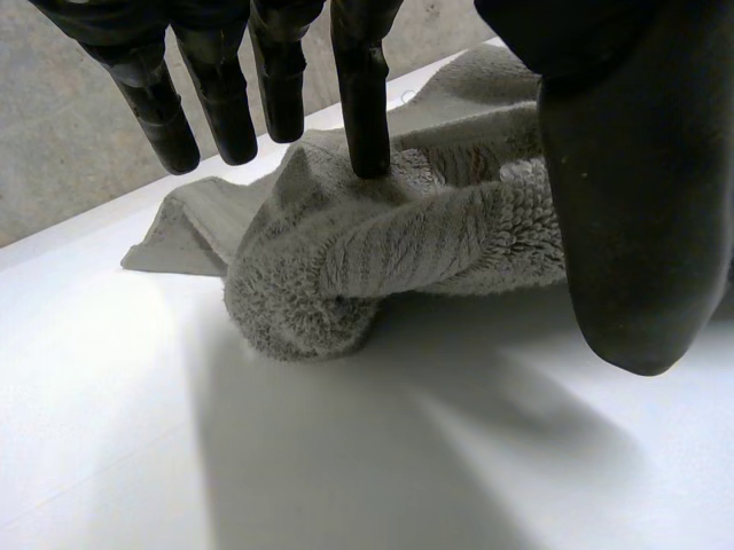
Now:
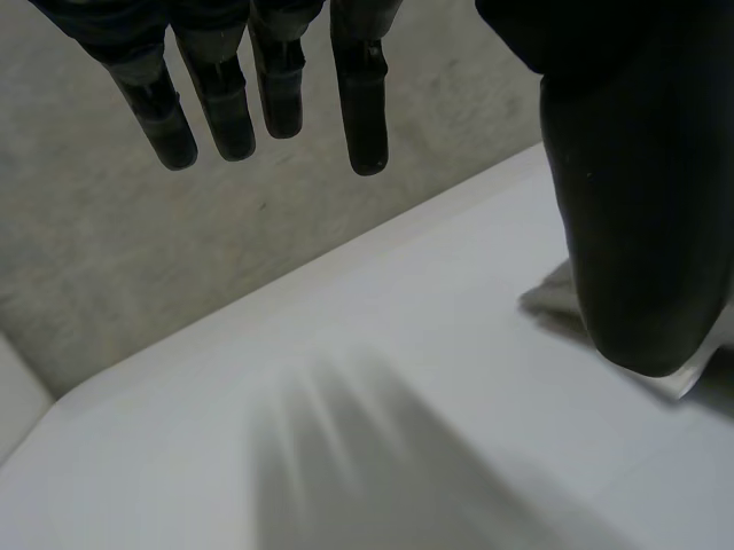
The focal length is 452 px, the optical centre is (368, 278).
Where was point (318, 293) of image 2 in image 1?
hidden
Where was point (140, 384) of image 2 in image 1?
[27, 262]
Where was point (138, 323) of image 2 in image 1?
[27, 205]
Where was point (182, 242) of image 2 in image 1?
[74, 121]
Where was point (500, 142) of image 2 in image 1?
[418, 50]
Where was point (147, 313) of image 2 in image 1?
[37, 194]
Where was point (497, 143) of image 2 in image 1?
[414, 51]
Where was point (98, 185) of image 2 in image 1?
out of view
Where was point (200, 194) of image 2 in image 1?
[92, 69]
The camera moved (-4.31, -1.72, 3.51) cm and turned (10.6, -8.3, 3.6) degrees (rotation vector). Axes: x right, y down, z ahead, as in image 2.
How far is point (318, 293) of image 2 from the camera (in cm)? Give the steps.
Same point in image 1: hidden, so can't triangulate
Estimated depth ≈ 48.6 cm
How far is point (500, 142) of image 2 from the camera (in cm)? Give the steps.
Same point in image 1: (418, 50)
Lens distortion: small
Without the rotation = (418, 50) rotated by (-10.6, 8.3, -3.6) degrees = (468, 139)
Disparity in x = 468 − 500 = -32 px
Pixels from centre = 468 − 368 = 100 px
Depth = (focal length × move right − pixels from centre × move ahead) ÷ disparity = (452 × (-4.31) − 100 × 3.51) ÷ (-32) = (-1948.12 − 351) ÷ (-32) = -2299.12 ÷ (-32) = 71.8 cm
